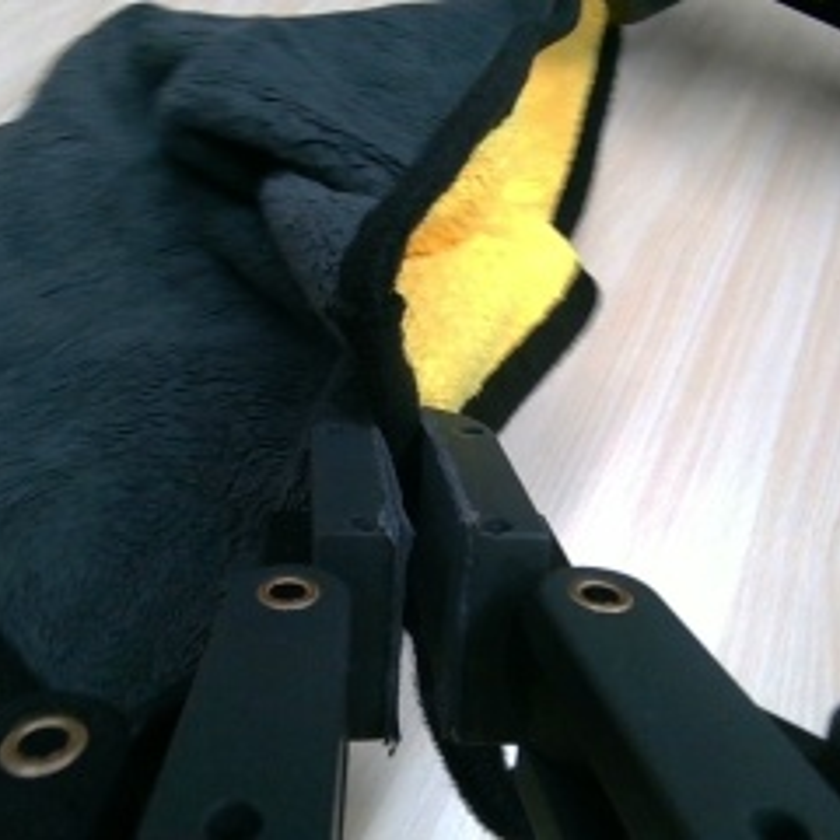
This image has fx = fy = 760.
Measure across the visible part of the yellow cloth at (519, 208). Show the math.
Actual span ≈ 4.3 cm
Edge pixels: (463, 169), (572, 245)
Apparent span = √((572 - 463)² + (245 - 169)²) = 133 px
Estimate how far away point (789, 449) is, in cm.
21.2
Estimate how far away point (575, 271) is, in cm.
22.2
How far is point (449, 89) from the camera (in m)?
0.267
